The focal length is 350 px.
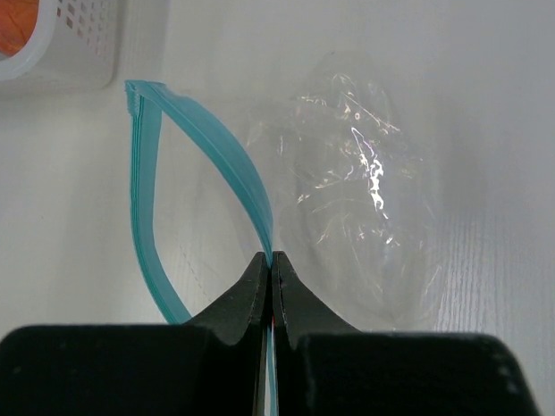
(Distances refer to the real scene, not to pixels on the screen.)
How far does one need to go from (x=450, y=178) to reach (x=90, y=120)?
324 mm

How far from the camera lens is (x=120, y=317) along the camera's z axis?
0.309m

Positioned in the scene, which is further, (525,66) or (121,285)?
(121,285)

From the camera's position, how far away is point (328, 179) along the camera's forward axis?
272 mm

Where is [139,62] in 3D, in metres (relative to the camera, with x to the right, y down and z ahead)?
(-0.130, -0.138, 0.330)

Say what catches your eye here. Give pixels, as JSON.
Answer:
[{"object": "clear zip-top bag", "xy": [351, 191]}]

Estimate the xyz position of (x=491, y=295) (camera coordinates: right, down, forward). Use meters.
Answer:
(0.145, 0.059, 0.234)

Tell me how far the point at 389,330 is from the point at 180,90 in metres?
0.264

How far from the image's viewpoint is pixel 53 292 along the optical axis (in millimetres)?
330

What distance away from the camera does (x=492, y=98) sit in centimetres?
24.7

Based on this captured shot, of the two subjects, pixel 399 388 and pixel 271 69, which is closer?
pixel 399 388

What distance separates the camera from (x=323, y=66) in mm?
283

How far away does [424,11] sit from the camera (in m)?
0.266

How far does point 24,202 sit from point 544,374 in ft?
1.508

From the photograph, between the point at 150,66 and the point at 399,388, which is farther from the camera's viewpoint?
the point at 150,66

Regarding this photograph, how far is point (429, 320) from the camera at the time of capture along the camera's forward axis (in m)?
0.243

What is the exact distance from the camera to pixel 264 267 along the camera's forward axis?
122 millimetres

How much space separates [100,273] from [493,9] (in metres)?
0.386
